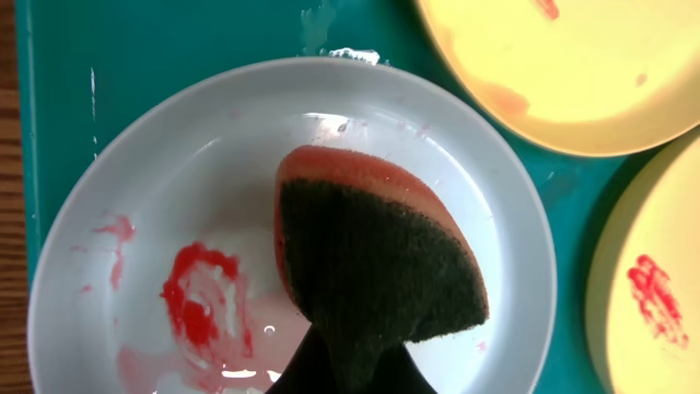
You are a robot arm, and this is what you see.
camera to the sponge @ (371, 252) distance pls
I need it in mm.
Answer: approximately 71 mm
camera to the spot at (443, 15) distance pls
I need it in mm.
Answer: approximately 136 mm
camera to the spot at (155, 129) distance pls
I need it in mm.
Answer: approximately 114 mm
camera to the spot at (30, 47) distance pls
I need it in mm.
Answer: approximately 114 mm
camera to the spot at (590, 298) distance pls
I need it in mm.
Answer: approximately 168 mm
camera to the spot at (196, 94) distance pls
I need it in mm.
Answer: approximately 112 mm
